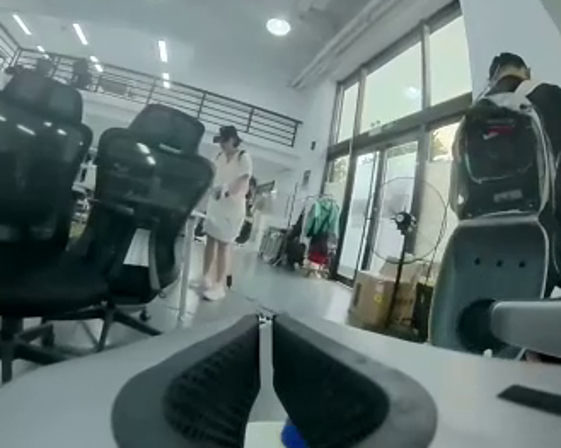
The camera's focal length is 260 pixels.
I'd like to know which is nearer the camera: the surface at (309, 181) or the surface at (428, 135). The surface at (428, 135).
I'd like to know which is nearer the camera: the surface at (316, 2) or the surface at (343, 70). The surface at (316, 2).
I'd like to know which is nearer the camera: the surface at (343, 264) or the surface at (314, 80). The surface at (343, 264).
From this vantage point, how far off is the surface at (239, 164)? Approximately 2.30 metres.
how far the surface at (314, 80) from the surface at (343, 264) Approximately 4.58 metres.
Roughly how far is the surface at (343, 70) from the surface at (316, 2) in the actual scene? Approximately 1.70 metres.
